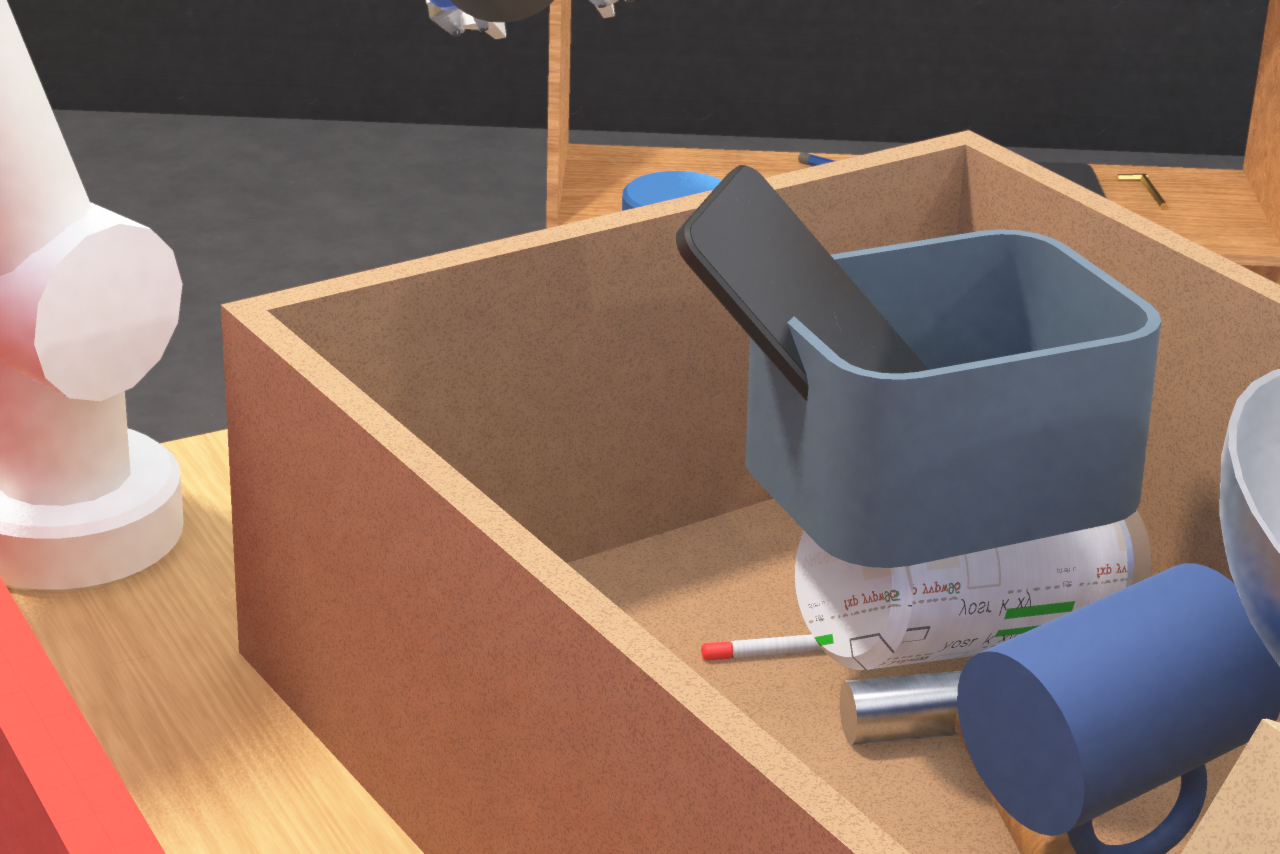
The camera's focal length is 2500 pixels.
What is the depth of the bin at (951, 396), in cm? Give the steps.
Actual span ≈ 16.9 cm
Edge pixels: (747, 429), (1155, 365)
Span in the image = √((1155 - 747)² + (429 - 365)²) = 413 px
Distance from the camera = focal length · actual span / span in the image = 2500 · 16.9 / 413 = 102.3 cm
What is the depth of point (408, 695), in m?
0.959
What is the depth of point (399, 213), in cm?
370.4
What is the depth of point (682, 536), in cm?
120.0
